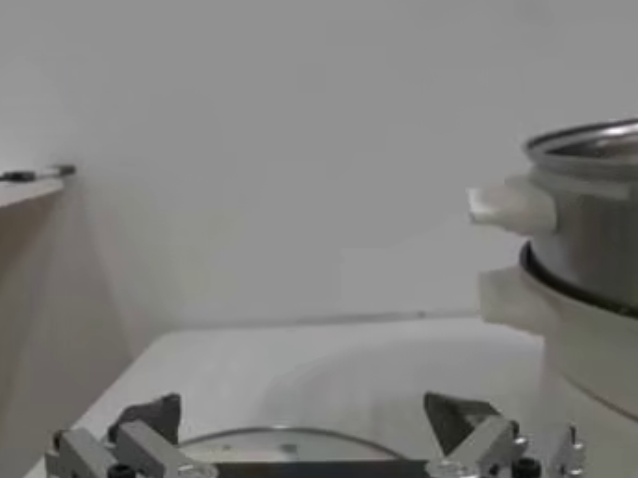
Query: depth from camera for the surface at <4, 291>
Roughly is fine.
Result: 79 centimetres
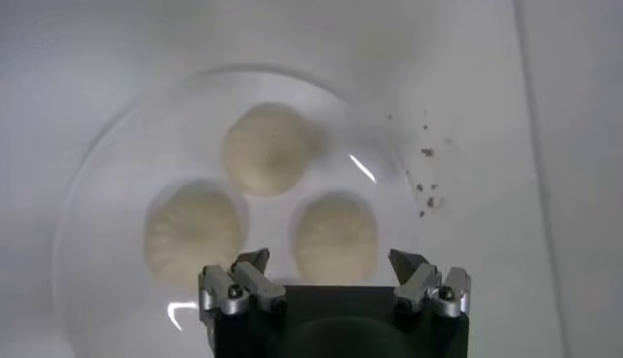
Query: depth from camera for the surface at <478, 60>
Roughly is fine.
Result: 40 centimetres
